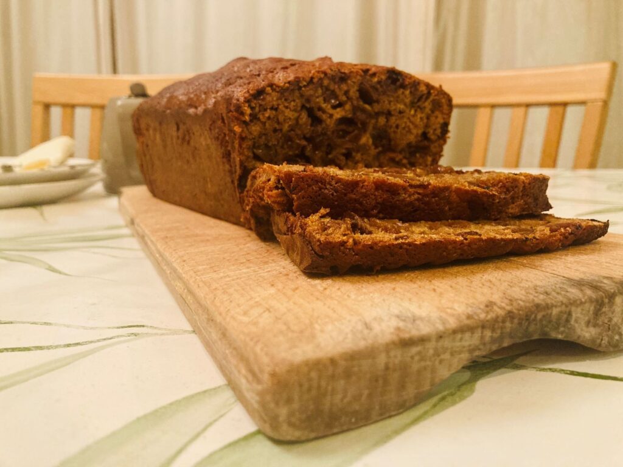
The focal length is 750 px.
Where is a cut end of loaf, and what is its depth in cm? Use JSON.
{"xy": [345, 119], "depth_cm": 36.3}
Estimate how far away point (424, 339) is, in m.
0.227
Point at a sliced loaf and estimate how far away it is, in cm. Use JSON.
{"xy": [392, 193], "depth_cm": 29.5}
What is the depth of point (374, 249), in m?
0.268
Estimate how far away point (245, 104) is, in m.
0.334
